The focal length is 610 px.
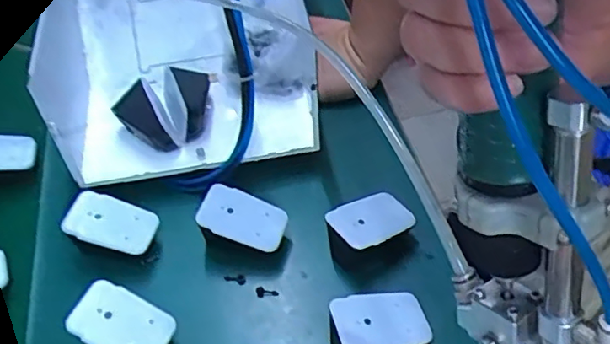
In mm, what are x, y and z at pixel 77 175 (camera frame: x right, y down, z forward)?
(-197, 3, 526)

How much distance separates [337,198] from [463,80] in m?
0.356

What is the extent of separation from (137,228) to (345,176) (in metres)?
0.189

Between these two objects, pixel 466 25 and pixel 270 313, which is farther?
pixel 270 313

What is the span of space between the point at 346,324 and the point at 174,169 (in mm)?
220

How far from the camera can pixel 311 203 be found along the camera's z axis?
1.775 feet

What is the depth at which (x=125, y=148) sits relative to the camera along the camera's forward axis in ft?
1.900

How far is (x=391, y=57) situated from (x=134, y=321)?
35.0cm

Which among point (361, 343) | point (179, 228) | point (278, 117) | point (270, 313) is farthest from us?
point (278, 117)

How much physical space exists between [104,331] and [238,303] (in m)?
0.104

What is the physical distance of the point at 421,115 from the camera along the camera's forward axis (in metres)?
0.661

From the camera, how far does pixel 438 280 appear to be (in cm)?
48.8

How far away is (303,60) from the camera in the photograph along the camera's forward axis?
588 millimetres

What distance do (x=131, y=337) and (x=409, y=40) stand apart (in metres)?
0.322

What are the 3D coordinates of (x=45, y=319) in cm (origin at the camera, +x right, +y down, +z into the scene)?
(-21.6, 12.4, 50.7)

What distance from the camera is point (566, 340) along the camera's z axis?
0.798 ft

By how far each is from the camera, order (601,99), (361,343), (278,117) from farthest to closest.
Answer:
(278,117) → (361,343) → (601,99)

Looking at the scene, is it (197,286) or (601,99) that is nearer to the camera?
(601,99)

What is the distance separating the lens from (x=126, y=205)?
20.24 inches

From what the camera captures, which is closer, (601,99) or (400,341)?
(601,99)

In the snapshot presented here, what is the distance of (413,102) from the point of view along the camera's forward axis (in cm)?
65.2

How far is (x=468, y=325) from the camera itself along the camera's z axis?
0.283m

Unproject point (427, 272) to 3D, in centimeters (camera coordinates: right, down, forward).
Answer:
(10.0, 8.2, 49.3)
